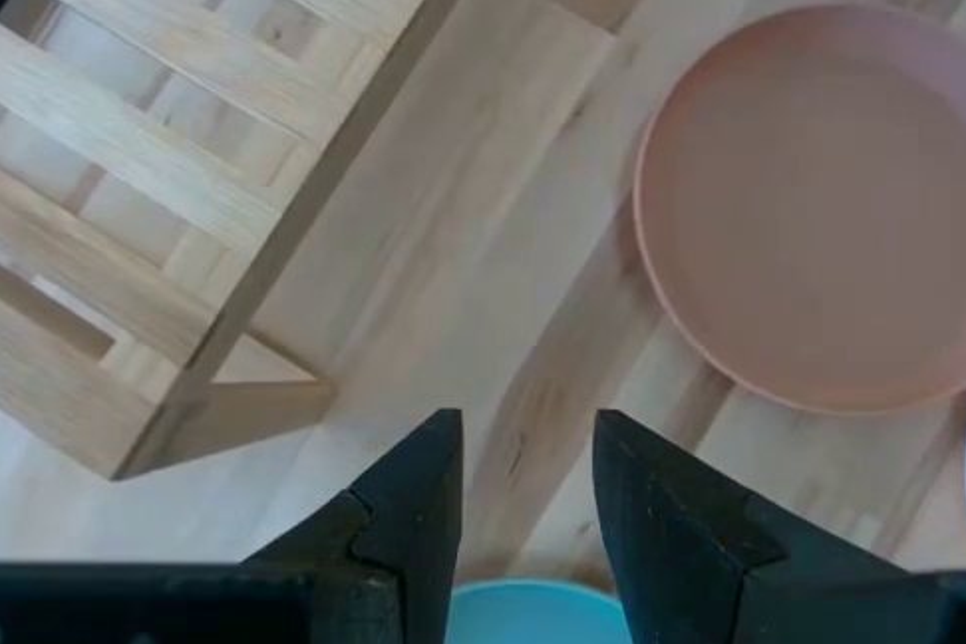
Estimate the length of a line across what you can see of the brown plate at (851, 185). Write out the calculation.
Real size ≈ 18.5 cm
Edge pixels: (735, 376), (964, 49)
Size in pixels = √((964 - 735)² + (376 - 49)²) = 399 px
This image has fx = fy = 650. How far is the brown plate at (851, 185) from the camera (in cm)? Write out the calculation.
Distance = focal length × real size / size in pixels = 650 × 18.5 / 399 = 30.1 cm
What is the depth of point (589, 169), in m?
0.309
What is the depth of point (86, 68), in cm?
32.1
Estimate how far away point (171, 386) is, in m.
0.136
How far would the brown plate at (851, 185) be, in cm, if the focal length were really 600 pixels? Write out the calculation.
Distance = focal length × real size / size in pixels = 600 × 18.5 / 399 = 27.8 cm
